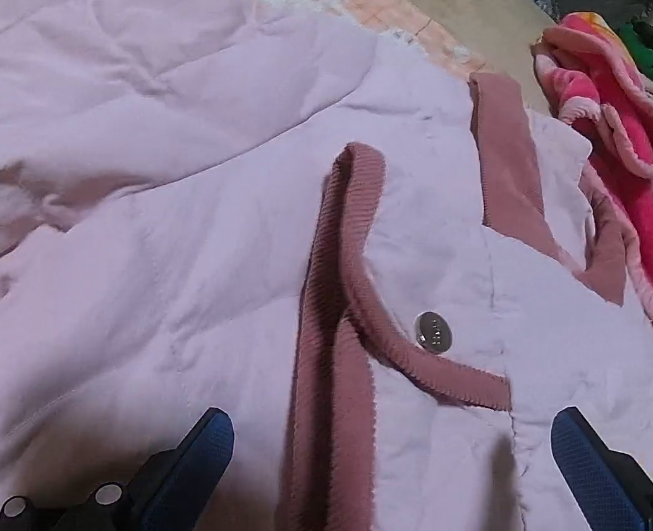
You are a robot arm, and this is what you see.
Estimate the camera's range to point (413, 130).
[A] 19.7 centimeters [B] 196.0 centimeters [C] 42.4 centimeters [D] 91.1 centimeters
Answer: A
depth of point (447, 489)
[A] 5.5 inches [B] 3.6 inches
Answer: B
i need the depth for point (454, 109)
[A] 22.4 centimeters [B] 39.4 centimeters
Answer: A
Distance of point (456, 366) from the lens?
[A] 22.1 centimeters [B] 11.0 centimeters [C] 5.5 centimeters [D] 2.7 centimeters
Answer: B
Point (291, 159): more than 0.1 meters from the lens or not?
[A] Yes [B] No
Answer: A
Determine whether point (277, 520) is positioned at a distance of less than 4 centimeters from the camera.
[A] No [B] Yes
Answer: A
